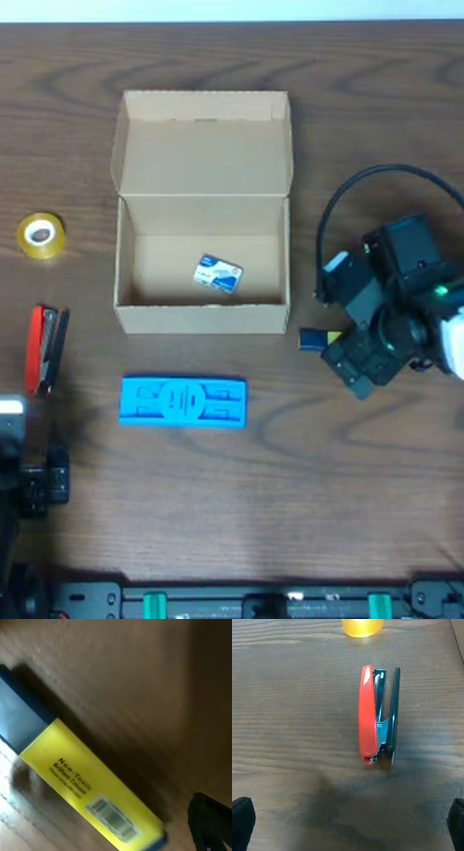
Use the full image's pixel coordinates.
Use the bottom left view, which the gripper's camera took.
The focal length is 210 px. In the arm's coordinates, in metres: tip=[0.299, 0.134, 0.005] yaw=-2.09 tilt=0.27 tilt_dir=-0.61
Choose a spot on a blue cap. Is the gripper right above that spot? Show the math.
Blue cap: pixel (10, 708)
Spot straight below the gripper: (89, 808)
Gap right in the picture ≈ -0.034 m
Gap up in the picture ≈ 0.046 m
Picture right, in the arm's axes = (cos(yaw), sin(yaw)) = (cos(-2.09), sin(-2.09)) = (-0.496, -0.868)
Picture up, in the arm's axes = (-sin(yaw), cos(yaw)) = (0.868, -0.496)
Move = gap right × picture right + gap up × picture up = -0.034 × (-0.496, -0.868) + 0.046 × (0.868, -0.496) = (0.057, 0.007) m
Target = tip + move = (0.299, 0.134) + (0.057, 0.007) = (0.356, 0.141) m
Length of the move = √(0.057² + 0.007²) = 0.057 m
Lined up (within 0.02 m)? 0.057 ≥ 0.02, so no
